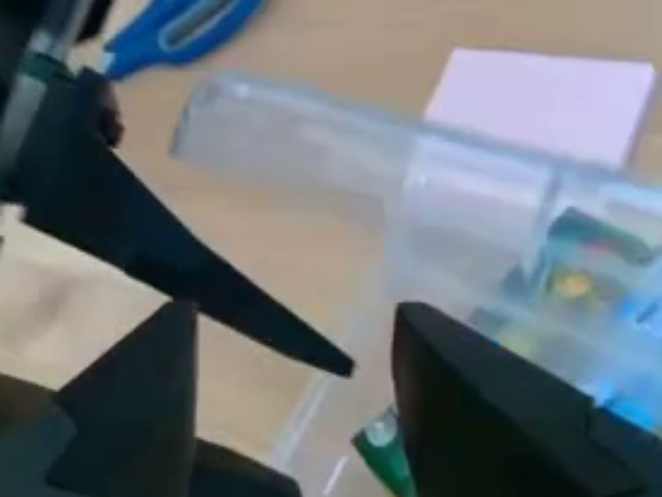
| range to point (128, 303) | 0.350 m |
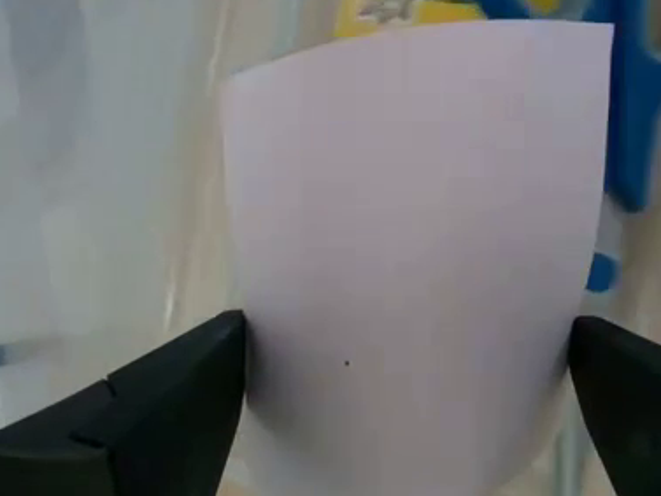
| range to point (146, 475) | 0.069 m |
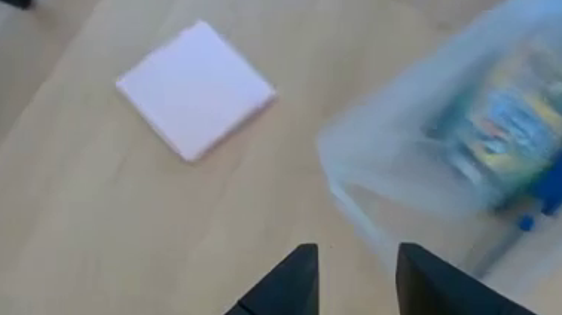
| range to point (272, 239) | 0.297 m |
